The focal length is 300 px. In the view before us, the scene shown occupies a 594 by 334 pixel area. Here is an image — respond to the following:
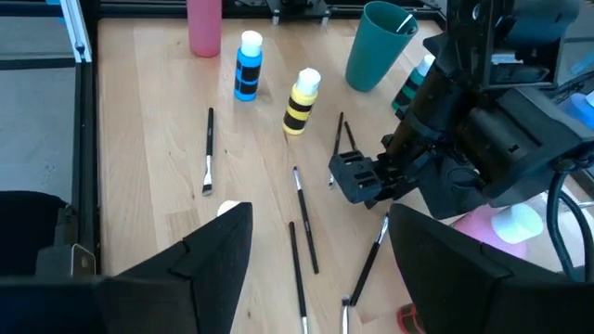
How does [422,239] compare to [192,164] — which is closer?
[422,239]

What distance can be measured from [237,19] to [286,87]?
0.189m

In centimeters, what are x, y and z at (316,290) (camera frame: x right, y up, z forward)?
(2.2, -13.7, 32.8)

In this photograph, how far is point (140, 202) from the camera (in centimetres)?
33.9

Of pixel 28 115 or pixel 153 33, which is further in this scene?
pixel 28 115

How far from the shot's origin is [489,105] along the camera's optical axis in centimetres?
22.5

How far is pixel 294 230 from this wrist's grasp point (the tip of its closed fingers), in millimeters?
257

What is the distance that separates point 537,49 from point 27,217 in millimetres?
489

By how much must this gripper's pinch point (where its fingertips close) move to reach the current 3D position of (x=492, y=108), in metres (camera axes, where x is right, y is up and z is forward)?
(0.137, 0.061, 0.116)

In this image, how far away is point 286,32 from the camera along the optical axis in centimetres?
57.2

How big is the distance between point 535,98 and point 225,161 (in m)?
0.319

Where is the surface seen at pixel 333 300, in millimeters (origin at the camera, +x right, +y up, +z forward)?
(41, -147, 326)

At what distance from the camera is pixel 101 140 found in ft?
1.218

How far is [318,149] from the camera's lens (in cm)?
43.4

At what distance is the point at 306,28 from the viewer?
1.948 feet

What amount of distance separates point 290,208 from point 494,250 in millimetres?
311

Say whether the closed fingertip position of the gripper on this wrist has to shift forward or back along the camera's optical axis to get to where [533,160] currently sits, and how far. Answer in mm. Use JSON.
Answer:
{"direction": "forward", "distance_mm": 83}

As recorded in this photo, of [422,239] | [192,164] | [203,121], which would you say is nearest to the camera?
[422,239]

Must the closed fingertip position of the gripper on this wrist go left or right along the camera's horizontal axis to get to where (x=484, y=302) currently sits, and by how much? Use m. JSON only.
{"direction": "right", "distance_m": 0.028}

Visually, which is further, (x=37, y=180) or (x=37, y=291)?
(x=37, y=180)

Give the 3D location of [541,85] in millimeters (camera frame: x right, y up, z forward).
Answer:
(186, 60, 226)

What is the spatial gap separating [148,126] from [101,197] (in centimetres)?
10.8

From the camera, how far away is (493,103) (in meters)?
0.224

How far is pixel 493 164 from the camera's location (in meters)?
0.214

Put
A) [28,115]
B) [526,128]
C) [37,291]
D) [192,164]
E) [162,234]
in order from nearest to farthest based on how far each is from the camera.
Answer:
[37,291] < [526,128] < [162,234] < [192,164] < [28,115]

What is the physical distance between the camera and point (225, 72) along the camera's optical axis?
1.570 feet

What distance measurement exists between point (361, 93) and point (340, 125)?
9.8 centimetres
